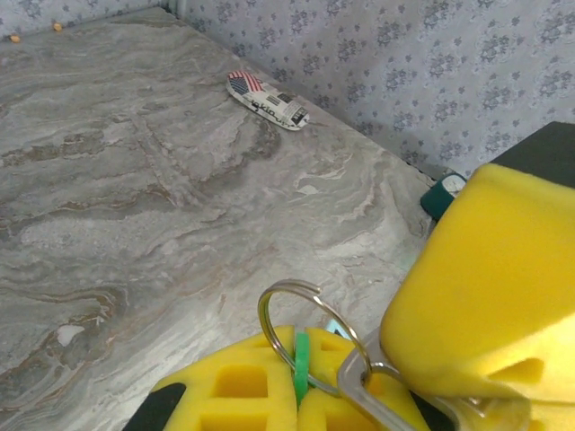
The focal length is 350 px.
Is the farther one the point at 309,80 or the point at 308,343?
the point at 309,80

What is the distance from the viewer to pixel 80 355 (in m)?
0.320

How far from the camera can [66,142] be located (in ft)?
1.511

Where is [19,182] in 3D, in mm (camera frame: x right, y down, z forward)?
(-316, -39, 404)

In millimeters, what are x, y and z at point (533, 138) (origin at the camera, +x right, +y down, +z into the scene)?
(46, -15, 67)

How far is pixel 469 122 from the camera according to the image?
26.82 inches

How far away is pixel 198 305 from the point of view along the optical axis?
38.5 centimetres

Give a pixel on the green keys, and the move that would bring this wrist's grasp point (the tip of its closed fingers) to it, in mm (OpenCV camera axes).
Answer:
(302,370), offset (1, -5, -25)

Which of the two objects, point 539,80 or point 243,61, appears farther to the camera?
point 243,61

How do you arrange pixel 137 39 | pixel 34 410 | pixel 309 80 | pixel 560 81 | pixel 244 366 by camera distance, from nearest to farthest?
pixel 244 366 < pixel 34 410 < pixel 560 81 < pixel 137 39 < pixel 309 80

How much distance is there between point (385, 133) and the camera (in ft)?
2.535

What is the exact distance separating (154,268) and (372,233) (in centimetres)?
31.9

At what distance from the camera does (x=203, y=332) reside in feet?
1.211

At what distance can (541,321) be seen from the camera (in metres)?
0.041

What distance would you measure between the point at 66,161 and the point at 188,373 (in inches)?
18.51

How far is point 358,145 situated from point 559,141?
63.9 cm

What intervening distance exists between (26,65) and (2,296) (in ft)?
1.251

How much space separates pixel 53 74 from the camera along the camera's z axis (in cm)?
52.9
